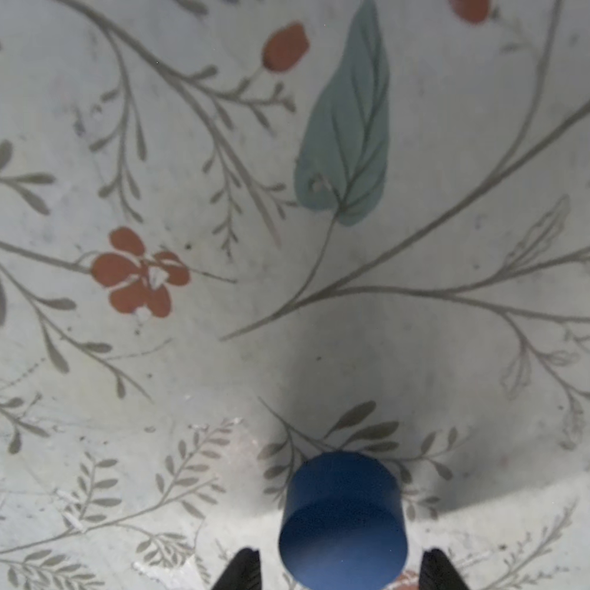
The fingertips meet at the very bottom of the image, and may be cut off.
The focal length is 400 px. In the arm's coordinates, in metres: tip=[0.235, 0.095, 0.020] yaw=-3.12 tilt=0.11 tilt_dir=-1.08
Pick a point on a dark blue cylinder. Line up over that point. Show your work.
Dark blue cylinder: at (344, 546)
Going straight down, the gripper lands at: (337, 571)
Error right in the image ≈ 0.001 m
Error up in the image ≈ 0.010 m
Image right, in the arm's axes = (cos(yaw), sin(yaw)) = (cos(-3.12), sin(-3.12)) = (-1.000, -0.022)
Image up, in the arm's axes = (-sin(yaw), cos(yaw)) = (0.022, -1.000)
Move = error right · image right + error up · image up = 0.001 · (-1.000, -0.022) + 0.010 · (0.022, -1.000) = (-0.001, -0.010) m
Goal = tip + move = (0.235, 0.095) + (-0.001, -0.010) = (0.234, 0.085) m
Distance to move = √((-0.001)² + (-0.010)²) = 0.010 m
Lined up already (within 0.02 m)? 0.010 < 0.02, so yes
